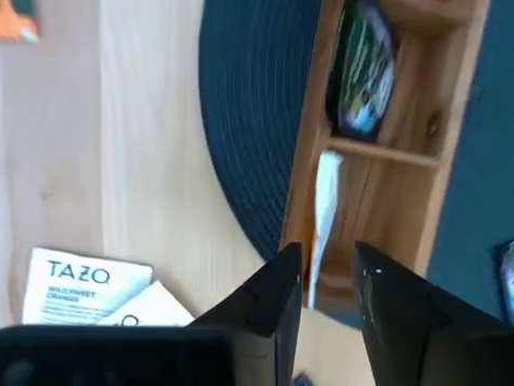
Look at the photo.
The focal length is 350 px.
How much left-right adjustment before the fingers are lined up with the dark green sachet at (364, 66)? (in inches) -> right by 0.9
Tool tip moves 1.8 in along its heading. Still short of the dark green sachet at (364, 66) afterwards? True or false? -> true
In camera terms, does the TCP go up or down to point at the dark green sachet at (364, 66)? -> up
